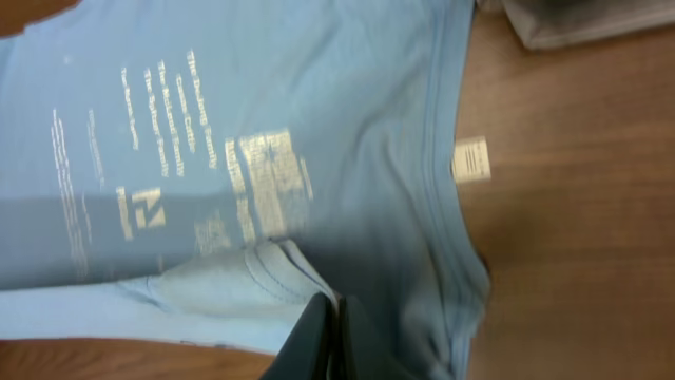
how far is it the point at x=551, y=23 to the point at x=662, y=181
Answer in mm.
116
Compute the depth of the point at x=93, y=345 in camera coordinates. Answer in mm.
399
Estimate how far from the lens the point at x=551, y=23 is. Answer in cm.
19.5
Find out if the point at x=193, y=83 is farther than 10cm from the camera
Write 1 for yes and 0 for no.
1
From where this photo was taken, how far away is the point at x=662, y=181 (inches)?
8.0
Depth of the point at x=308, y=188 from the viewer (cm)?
28.8
